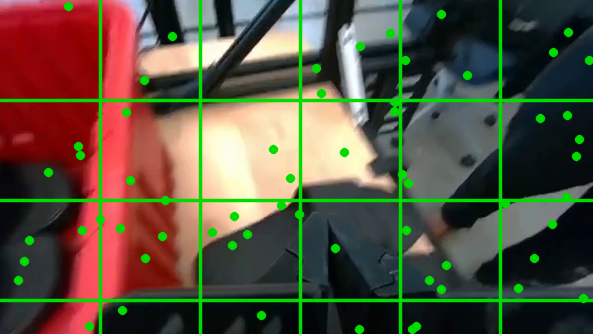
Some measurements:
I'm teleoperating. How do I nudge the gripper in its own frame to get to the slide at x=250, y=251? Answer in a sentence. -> Seen from the gripper's frame, the fingertips reach the slide at x=250, y=251 by moving 6.5 centimeters to the left, 14.3 centimeters down and 18.7 centimeters forward.
